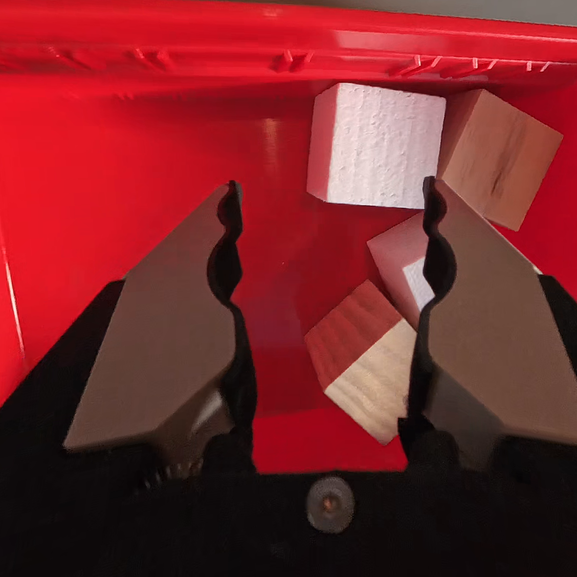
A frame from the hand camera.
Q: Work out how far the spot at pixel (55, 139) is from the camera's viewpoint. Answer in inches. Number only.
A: 7.7
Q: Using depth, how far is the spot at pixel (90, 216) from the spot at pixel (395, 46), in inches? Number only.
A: 6.4
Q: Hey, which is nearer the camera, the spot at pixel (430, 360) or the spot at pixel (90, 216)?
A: spot at pixel (430, 360)
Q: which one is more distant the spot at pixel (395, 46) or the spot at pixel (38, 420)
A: spot at pixel (395, 46)
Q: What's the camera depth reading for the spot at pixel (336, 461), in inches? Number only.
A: 9.3
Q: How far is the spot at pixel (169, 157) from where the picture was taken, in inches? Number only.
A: 8.0
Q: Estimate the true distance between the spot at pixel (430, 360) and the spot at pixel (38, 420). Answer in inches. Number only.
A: 2.5
